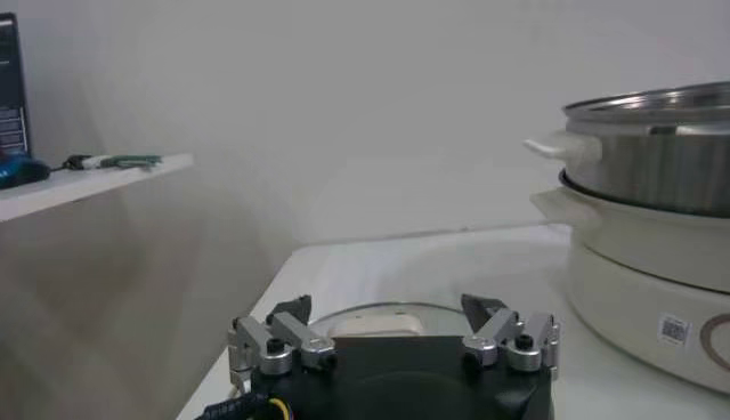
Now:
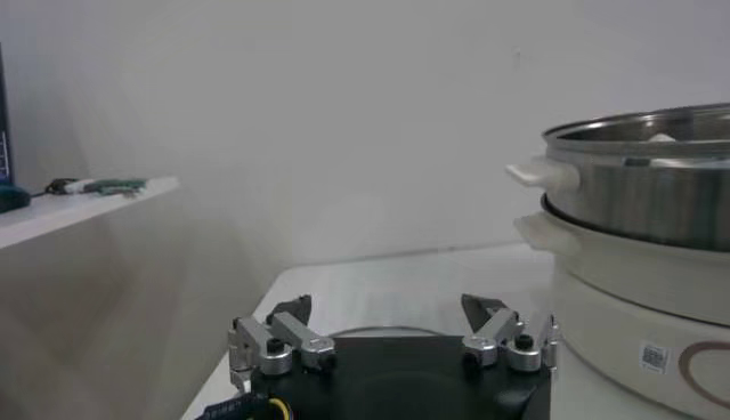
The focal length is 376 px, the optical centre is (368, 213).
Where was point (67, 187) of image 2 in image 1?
[84, 163]
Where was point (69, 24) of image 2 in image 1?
[83, 1]
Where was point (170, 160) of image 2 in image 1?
[184, 139]
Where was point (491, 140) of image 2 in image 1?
[506, 121]
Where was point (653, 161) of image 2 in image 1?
[679, 128]
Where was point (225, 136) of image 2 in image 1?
[238, 115]
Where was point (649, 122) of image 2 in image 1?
[674, 99]
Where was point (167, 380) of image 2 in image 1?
[180, 357]
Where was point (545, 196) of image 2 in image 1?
[564, 172]
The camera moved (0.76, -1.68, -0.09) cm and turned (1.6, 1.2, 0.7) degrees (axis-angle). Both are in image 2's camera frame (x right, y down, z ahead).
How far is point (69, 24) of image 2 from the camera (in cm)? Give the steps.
Same point in image 1: (83, 1)
Lens distortion: small
Without the rotation = (83, 1) rotated by (-1.6, -1.2, -0.7) degrees = (72, 15)
Disparity in y = 15 - 24 = -9 px, too small to triangulate
Depth: about 63.0 cm
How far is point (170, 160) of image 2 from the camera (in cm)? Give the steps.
Same point in image 1: (184, 139)
Lens distortion: small
Without the rotation = (184, 139) rotated by (-1.6, -1.2, -0.7) degrees = (174, 151)
Disparity in y = 151 - 160 = -9 px, too small to triangulate
Depth: about 68.3 cm
